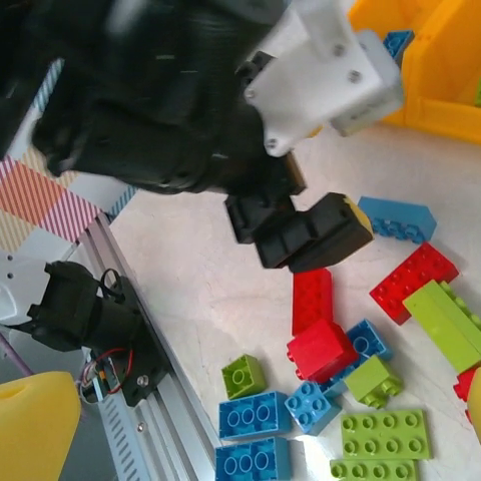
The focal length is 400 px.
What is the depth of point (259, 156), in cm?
22.4
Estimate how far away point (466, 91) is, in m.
0.383
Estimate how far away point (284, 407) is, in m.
0.334
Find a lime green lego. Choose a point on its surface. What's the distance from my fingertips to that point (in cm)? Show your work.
Where the fingertips would meet: at (272, 390), depth ≈ 9.3 cm
Lime green lego: at (387, 435), depth ≈ 28.2 cm
Ahead = object depth − fingertip depth = 28.2 − 9.3 = 18.9 cm
Right of the fingertips ≈ 8.6 cm
Down from the fingertips ≈ 10.5 cm
Distance = √(ahead² + right² + down²) = √(18.9² + 8.6² + 10.5²) = 23.3 cm
